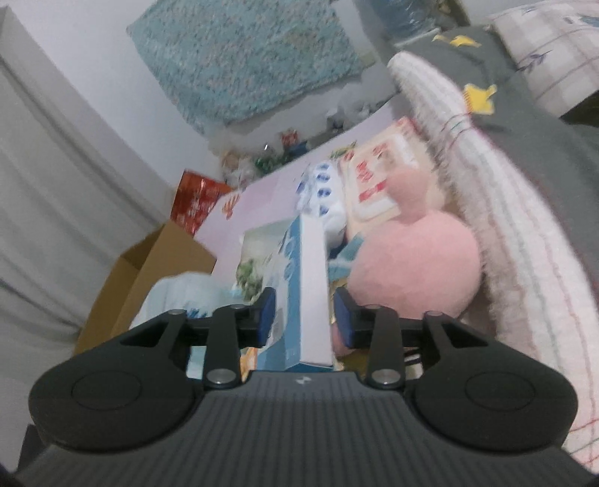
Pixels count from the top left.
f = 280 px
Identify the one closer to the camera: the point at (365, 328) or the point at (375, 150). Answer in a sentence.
It's the point at (365, 328).
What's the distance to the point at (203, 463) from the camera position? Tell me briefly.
About 3.3 cm from the camera.
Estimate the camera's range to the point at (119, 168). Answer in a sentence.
I'd say 161.8 cm.
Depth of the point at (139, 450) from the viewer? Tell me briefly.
Around 3.2 cm.
